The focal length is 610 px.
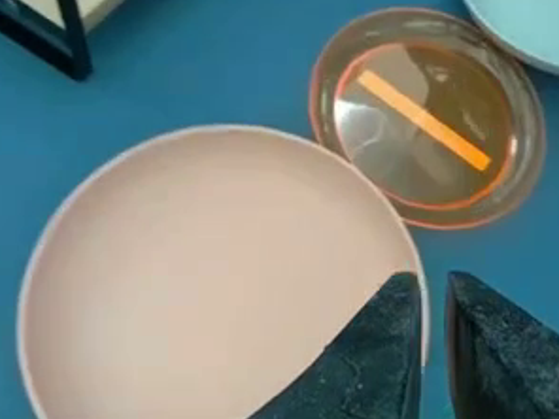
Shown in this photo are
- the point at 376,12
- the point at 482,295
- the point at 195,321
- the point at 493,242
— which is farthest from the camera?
the point at 376,12

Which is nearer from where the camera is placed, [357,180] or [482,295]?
[482,295]

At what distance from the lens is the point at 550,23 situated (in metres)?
0.426

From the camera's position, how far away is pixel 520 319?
0.263 feet

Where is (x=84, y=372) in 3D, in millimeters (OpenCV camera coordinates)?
(-89, 76, 305)

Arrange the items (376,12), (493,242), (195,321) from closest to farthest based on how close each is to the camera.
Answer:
(195,321)
(493,242)
(376,12)

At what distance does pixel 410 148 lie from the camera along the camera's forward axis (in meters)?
0.378

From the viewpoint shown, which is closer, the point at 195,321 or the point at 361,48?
the point at 195,321

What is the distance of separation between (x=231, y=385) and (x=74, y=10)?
20.1 cm

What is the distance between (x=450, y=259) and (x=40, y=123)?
0.244 metres

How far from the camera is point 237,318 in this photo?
12.95 inches

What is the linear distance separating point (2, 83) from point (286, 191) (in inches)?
6.57

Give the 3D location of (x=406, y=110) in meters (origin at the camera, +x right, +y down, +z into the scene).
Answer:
(0.083, -0.064, 0.387)

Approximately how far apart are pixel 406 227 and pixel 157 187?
14.3 cm

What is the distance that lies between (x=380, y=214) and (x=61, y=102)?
189 mm

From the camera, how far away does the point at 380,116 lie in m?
0.384

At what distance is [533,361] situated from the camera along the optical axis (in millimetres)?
68

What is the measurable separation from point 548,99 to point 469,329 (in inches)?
14.78

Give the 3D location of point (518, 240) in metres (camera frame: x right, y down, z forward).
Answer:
(0.150, 0.020, 0.366)

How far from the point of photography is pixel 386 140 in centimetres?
37.9

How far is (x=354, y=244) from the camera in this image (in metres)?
0.344

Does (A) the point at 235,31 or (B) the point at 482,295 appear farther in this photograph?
(A) the point at 235,31

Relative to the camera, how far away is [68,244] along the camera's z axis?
0.319 m
